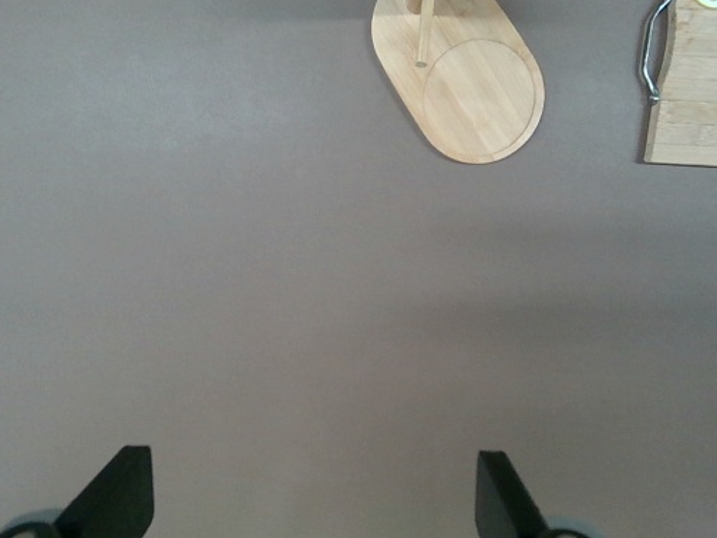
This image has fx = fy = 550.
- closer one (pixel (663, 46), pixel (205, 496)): Pixel (663, 46)
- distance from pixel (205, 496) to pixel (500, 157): 54.1 cm
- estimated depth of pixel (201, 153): 60.2 cm
